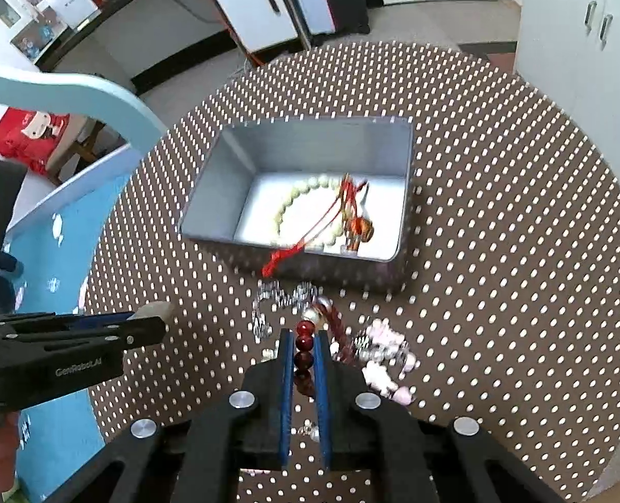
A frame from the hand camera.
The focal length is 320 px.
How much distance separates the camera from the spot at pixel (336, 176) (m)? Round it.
Approx. 0.24 metres.
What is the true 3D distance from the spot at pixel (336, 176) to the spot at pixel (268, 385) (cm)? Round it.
Approx. 19 centimetres.
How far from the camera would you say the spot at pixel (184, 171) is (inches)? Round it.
Approx. 12 inches.
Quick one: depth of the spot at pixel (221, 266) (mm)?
Approx. 245 millimetres.
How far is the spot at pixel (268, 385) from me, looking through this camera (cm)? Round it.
Approx. 9 centimetres.
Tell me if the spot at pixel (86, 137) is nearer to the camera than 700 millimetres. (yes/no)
No.
